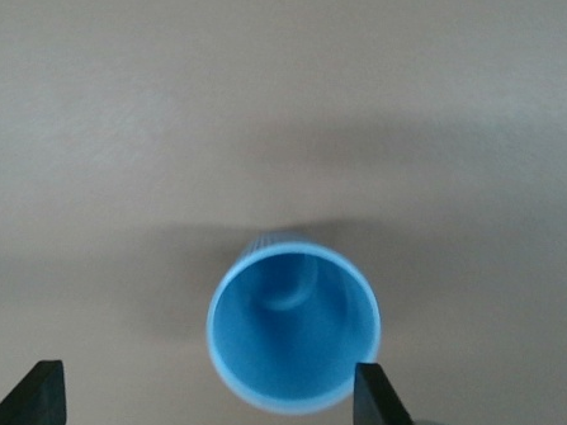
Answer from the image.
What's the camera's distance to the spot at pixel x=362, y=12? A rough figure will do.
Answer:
Around 12 in.
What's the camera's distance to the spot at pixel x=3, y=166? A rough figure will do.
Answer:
Around 12 in.
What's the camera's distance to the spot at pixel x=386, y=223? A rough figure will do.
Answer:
Around 13 in.
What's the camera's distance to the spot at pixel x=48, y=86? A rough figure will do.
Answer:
Around 12 in.
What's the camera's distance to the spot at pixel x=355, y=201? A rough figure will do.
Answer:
Around 13 in.
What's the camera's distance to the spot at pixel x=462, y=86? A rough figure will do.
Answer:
Around 13 in.
